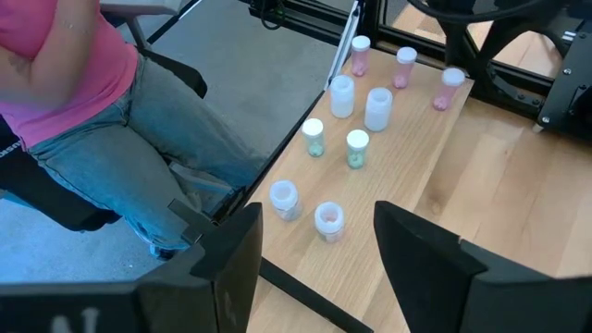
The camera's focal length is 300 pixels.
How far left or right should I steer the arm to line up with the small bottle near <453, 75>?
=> 19.6 centimetres right
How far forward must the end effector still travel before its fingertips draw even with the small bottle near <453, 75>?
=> 31.3 centimetres
